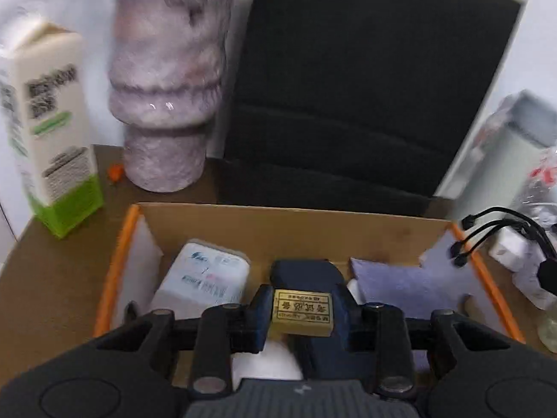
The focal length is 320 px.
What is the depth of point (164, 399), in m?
0.05
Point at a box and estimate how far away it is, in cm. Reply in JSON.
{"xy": [55, 154], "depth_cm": 21.8}
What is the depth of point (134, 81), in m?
0.24
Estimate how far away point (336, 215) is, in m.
0.29
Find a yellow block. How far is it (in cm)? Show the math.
Pixel: (306, 314)
Endpoints: (301, 335), (305, 291)
Apparent size = √((305 − 301)² + (335 − 291)²) = 44 px
Actual size ≈ 1.9 cm
Depth = focal length × actual size / apparent size = 320 × 1.9 / 44 = 13.8 cm
